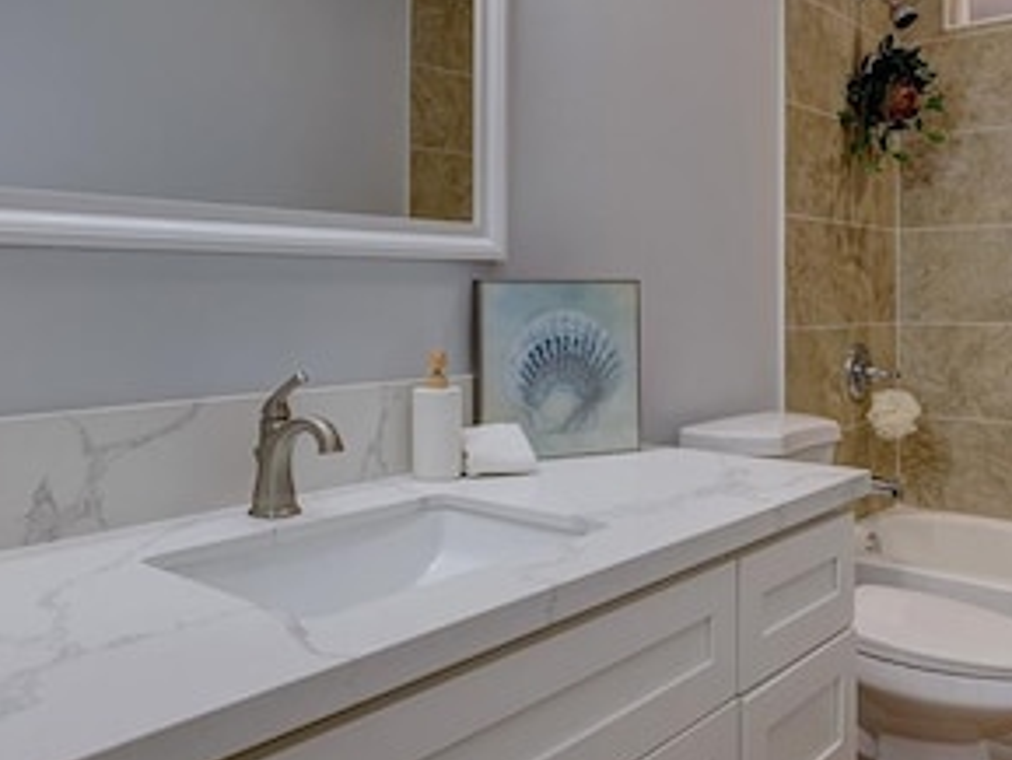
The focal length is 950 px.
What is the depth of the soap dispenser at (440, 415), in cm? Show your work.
Endpoints: (437, 349), (437, 480)
Physical size ≈ 20.6 cm
Size in pixels = 480 − 349 = 131 px
Depth = focal length × physical size / size in pixels = 950 × 20.6 / 131 = 149.4 cm
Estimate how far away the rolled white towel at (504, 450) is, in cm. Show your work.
Endpoints: (462, 457), (537, 457)
Physical size ≈ 12.0 cm
Size in pixels = 537 − 462 = 75 px
Depth = focal length × physical size / size in pixels = 950 × 12.0 / 75 = 152.0 cm
